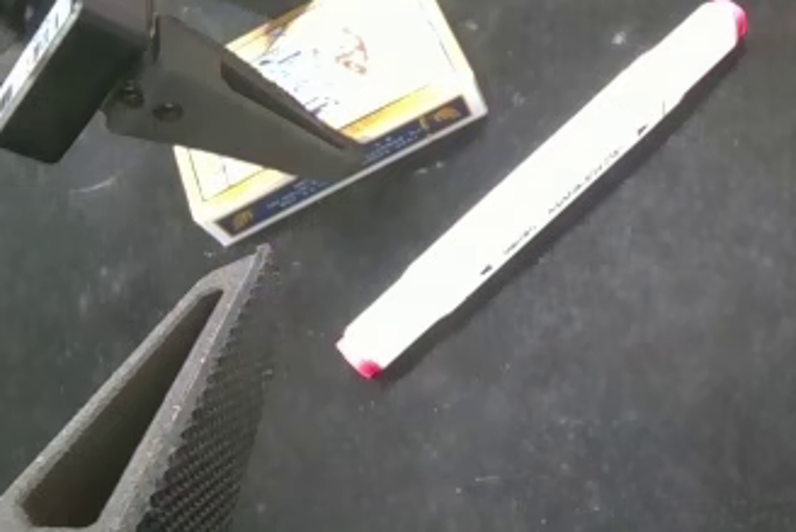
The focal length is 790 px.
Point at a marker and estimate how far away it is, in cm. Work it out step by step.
Location: (624, 110)
Edge pixels: (349, 363), (736, 8)
Span in pixels = sqrt((736 - 349)^2 + (363 - 8)^2) = 525 px
Physical span ≈ 14.9 cm
Distance from the camera = focal length * physical span / span in pixels = 790 * 14.9 / 525 = 22.4 cm
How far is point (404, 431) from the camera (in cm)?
21.6
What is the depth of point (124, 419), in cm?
9.2
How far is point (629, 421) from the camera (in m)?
0.20
